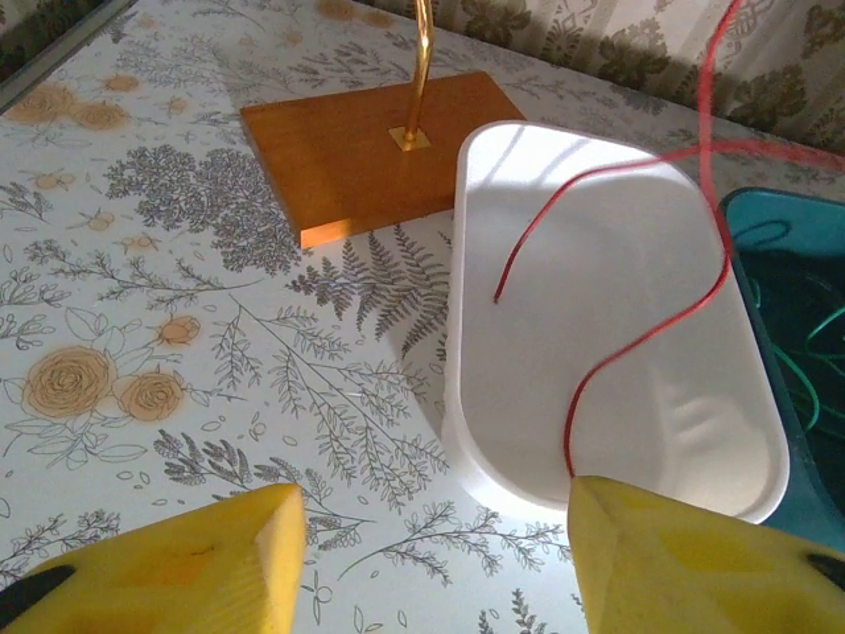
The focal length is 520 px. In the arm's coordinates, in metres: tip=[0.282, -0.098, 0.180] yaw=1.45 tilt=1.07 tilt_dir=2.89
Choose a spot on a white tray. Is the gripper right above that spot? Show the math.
White tray: pixel (679, 422)
Where the gripper would land: (352, 600)
Error right in the picture ≈ 0.186 m
Error up in the picture ≈ 0.093 m
Picture right, in the arm's axes = (cos(yaw), sin(yaw)) = (cos(1.45), sin(1.45)) = (0.121, 0.993)
Picture up, in the arm's axes = (-sin(yaw), cos(yaw)) = (-0.993, 0.121)
Move = error right * picture right + error up * picture up = 0.186 * (0.121, 0.993) + 0.093 * (-0.993, 0.121) = (-0.070, 0.196) m
Target = tip + move = (0.282, -0.098) + (-0.070, 0.196) = (0.212, 0.098) m
Length of the move = sqrt((-0.070)^2 + 0.196^2) = 0.208 m
Lined up (within 0.02 m)? 0.208 >= 0.02, so no
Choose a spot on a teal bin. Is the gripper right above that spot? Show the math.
Teal bin: pixel (787, 234)
Where the gripper would land: (352, 600)
Error right in the picture ≈ 0.291 m
Error up in the picture ≈ 0.228 m
Picture right, in the arm's axes = (cos(yaw), sin(yaw)) = (cos(1.45), sin(1.45)) = (0.121, 0.993)
Picture up, in the arm's axes = (-sin(yaw), cos(yaw)) = (-0.993, 0.121)
Move = error right * picture right + error up * picture up = 0.291 * (0.121, 0.993) + 0.228 * (-0.993, 0.121) = (-0.191, 0.317) m
Target = tip + move = (0.282, -0.098) + (-0.191, 0.317) = (0.091, 0.219) m
Length of the move = sqrt((-0.191)^2 + 0.317^2) = 0.370 m
Lined up (within 0.02 m)? 0.370 >= 0.02, so no
